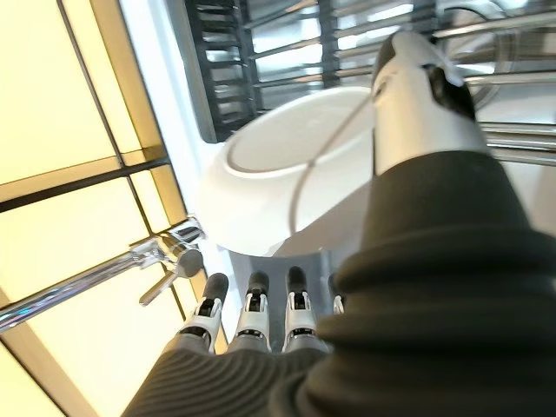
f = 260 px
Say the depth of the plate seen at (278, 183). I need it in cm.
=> 14.2 cm
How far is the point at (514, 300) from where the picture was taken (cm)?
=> 4.4 cm
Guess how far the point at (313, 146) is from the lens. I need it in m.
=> 0.156 m
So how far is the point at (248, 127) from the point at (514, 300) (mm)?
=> 205 mm
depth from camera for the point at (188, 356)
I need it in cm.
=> 7.7 cm
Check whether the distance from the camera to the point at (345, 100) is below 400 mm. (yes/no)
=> yes
